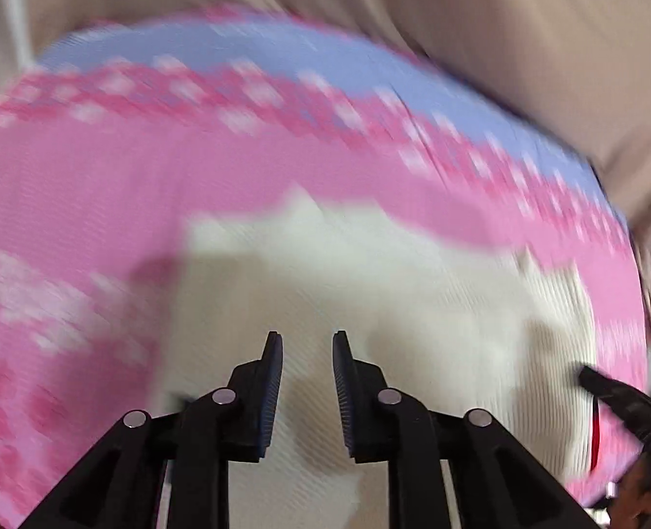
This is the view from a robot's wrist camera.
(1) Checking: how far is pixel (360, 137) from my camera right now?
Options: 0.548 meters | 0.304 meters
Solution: 0.304 meters
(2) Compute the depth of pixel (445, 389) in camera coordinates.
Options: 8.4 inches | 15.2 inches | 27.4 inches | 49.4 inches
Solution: 8.4 inches
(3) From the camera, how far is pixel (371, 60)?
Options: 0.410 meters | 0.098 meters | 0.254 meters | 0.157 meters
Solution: 0.410 meters
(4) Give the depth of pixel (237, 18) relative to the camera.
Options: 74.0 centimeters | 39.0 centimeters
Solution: 39.0 centimeters
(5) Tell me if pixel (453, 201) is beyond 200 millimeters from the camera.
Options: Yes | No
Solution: Yes
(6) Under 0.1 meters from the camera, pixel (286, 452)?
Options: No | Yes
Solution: No
